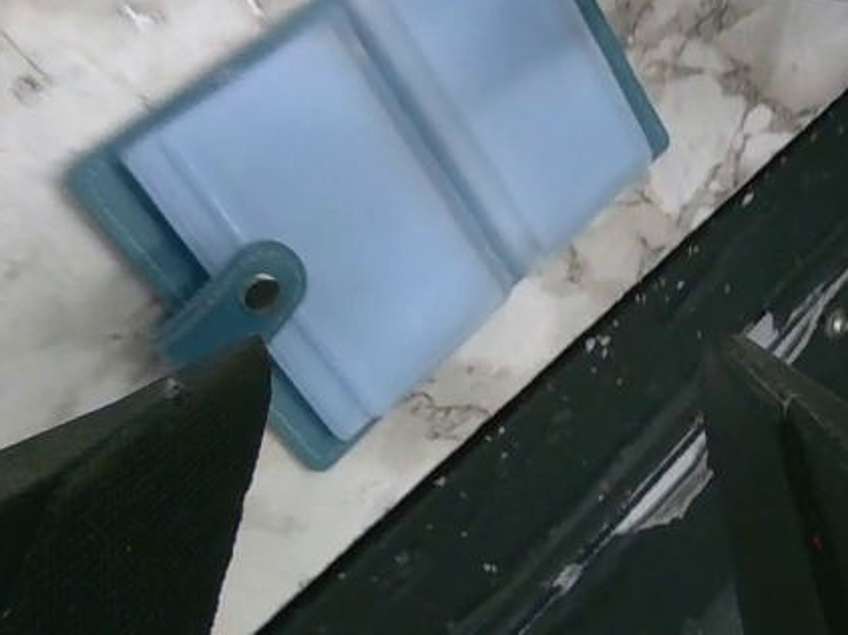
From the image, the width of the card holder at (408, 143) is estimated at 0.102 m.
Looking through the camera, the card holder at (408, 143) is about 0.244 m away.
